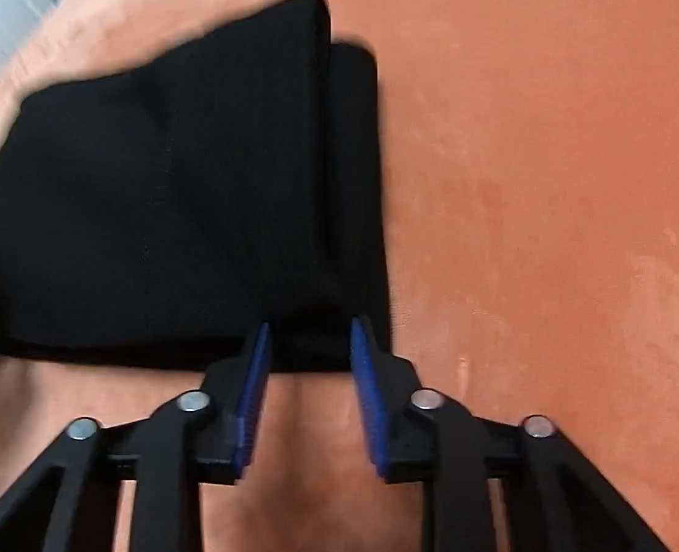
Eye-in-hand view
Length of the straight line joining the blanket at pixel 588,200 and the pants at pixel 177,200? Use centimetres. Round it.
roughly 20 centimetres
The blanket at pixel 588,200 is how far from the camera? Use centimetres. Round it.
roughly 15 centimetres
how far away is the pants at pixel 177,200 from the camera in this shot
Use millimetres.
roughly 164 millimetres
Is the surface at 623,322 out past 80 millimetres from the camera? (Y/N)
Y
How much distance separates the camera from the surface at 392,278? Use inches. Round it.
roughly 6 inches
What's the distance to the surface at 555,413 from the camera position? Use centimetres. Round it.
roughly 12 centimetres
